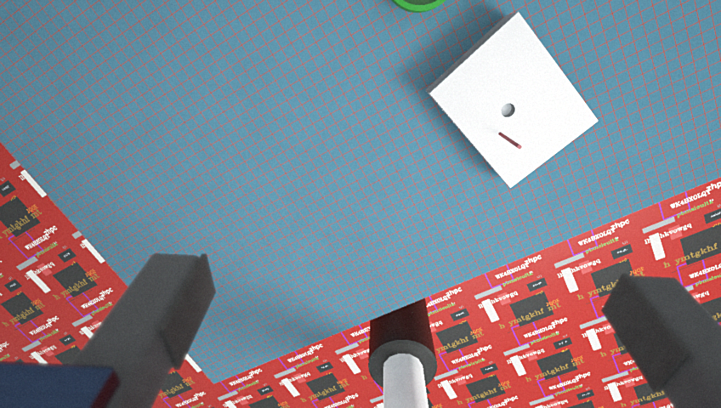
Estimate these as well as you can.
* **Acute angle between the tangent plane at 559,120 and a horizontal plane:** 0°
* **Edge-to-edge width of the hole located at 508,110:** 1.4 centimeters
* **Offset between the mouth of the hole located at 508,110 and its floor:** 1.2 centimeters
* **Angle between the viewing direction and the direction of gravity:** 22°
